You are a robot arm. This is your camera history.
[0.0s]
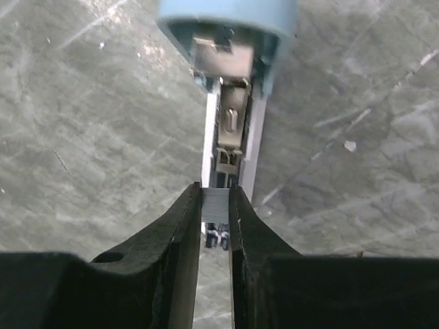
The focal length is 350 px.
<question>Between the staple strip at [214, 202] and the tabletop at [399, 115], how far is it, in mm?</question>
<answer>106</answer>
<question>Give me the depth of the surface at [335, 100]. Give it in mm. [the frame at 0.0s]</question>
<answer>179</answer>
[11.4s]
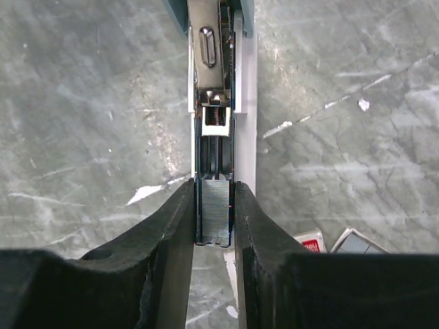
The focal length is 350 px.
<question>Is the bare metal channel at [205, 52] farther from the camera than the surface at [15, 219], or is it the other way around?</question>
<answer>surface at [15, 219]</answer>
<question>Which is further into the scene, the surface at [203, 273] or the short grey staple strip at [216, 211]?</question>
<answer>surface at [203, 273]</answer>
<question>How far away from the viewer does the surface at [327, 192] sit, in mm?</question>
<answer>201</answer>
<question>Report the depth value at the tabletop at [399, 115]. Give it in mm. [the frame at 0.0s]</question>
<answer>178</answer>
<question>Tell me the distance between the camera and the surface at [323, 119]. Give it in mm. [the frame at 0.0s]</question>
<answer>184</answer>
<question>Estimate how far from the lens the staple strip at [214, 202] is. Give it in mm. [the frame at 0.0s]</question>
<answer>160</answer>
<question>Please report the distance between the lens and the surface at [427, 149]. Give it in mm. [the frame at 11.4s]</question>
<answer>192</answer>
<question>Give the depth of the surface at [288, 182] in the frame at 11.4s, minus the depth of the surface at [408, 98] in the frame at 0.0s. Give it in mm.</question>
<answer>30</answer>
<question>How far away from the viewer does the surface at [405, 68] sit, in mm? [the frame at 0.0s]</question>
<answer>168</answer>
